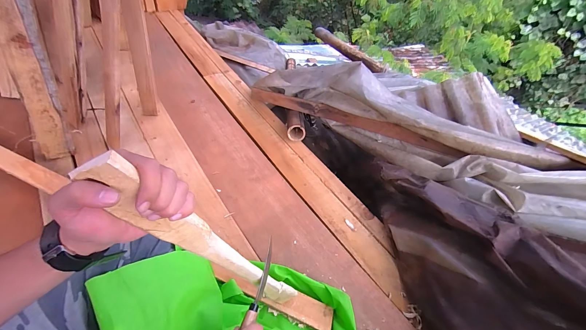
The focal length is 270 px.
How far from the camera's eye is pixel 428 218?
2.299 ft

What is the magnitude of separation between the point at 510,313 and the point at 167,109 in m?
1.180

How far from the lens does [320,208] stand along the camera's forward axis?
810 millimetres

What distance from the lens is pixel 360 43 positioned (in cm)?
264.3

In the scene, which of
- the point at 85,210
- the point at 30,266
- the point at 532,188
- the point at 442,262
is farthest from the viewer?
the point at 532,188

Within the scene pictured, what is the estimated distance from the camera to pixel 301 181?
0.873m

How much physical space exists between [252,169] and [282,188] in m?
0.123

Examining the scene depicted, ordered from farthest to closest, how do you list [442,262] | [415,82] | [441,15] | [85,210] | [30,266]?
1. [441,15]
2. [415,82]
3. [442,262]
4. [30,266]
5. [85,210]

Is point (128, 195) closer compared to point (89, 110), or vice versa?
point (128, 195)

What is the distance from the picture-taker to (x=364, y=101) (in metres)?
0.854

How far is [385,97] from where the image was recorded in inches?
34.96

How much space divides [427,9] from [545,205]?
7.173 feet

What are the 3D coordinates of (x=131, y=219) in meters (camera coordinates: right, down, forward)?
(-0.161, 0.055, 0.266)

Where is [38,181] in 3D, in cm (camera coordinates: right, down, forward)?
(-68.8, 4.4, 72.2)

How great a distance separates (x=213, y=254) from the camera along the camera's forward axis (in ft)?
1.178

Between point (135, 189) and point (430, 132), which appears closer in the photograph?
point (135, 189)

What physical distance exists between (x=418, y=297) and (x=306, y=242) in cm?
29.6

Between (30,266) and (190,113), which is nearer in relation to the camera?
(30,266)

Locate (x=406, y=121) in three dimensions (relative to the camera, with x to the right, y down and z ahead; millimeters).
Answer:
(339, -129, 801)

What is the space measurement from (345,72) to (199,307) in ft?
2.486

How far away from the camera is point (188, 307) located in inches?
17.51

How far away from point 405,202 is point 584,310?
15.95 inches

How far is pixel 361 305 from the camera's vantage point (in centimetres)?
62.4
